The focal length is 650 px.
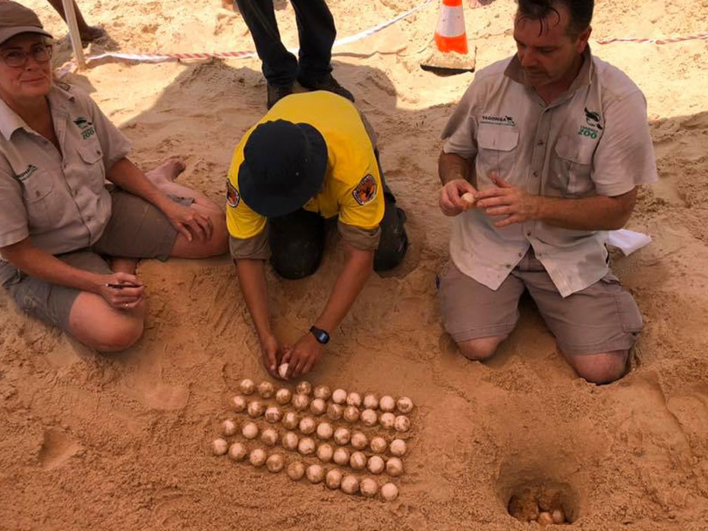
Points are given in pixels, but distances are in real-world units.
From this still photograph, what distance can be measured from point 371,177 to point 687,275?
147cm

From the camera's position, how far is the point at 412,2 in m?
5.34

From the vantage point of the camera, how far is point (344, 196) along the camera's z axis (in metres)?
2.44

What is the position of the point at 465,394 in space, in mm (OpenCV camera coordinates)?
(437, 505, 2552)

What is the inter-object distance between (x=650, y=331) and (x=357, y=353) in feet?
3.92

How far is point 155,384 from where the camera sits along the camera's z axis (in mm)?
2597

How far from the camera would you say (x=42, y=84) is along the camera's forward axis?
228 centimetres

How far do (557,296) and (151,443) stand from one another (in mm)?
1691

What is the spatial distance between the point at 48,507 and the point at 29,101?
142cm

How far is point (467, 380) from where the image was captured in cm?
261

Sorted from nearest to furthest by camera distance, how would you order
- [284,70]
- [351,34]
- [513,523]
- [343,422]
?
[513,523], [343,422], [284,70], [351,34]

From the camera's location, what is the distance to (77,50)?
15.0 feet

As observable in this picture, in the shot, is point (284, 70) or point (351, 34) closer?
point (284, 70)

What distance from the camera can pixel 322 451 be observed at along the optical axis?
96.6 inches

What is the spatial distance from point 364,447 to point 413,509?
1.15 feet

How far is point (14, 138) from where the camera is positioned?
2333mm

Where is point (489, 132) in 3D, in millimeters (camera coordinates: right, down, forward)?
(519, -513, 2507)

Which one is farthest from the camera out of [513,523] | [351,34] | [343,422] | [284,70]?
[351,34]

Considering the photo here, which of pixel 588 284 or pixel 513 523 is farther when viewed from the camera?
pixel 588 284

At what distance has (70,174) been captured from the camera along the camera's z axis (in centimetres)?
250

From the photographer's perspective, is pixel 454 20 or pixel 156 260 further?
pixel 454 20

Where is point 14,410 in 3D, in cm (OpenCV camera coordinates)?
(-125, 53, 235)

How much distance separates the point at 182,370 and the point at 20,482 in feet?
2.35
